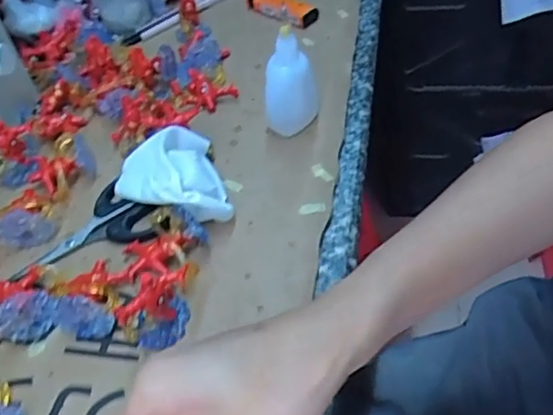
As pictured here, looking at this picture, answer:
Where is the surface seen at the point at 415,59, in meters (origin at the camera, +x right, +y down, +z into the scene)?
(0.245, -0.262, 1.037)

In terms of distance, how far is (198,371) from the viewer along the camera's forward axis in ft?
0.771

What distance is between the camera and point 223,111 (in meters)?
0.491

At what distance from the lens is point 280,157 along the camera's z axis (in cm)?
45.2

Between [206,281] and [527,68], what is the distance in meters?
0.871

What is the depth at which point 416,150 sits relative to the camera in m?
1.169

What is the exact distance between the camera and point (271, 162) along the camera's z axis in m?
0.449

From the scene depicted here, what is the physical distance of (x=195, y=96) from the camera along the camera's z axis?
497mm

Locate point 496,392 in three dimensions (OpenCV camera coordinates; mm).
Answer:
(162, 136, 433)

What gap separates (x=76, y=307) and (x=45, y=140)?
0.206 meters

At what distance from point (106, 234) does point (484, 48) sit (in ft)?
2.690

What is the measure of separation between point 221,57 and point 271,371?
36.8 centimetres

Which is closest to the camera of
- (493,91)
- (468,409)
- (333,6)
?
(468,409)

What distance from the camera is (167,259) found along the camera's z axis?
0.377 m

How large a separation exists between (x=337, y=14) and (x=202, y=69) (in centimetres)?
15.3

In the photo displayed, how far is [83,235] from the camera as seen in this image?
41.6 centimetres

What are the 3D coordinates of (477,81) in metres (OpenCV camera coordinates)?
(0.366, -0.228, 1.065)

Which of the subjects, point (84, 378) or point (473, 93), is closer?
point (84, 378)

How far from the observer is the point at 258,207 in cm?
41.4

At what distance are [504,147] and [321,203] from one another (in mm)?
125

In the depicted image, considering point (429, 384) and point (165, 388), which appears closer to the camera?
point (165, 388)

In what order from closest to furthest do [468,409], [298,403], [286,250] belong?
[298,403], [286,250], [468,409]

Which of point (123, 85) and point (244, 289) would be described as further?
point (123, 85)
